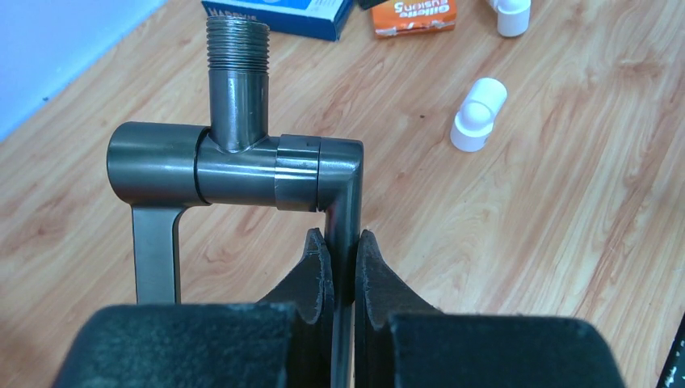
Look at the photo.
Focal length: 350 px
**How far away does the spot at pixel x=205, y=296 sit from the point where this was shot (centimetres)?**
Roughly 33.0 cm.

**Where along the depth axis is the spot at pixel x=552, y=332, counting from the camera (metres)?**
Close to 0.033 m.

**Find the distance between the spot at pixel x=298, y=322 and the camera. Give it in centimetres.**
Somewhere near 3.4 cm.

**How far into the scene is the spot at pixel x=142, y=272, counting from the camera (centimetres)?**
12.5 cm.

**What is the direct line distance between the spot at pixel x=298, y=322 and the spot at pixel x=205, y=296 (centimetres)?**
I'd say 33.4 cm.

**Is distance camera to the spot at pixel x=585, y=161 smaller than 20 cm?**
no

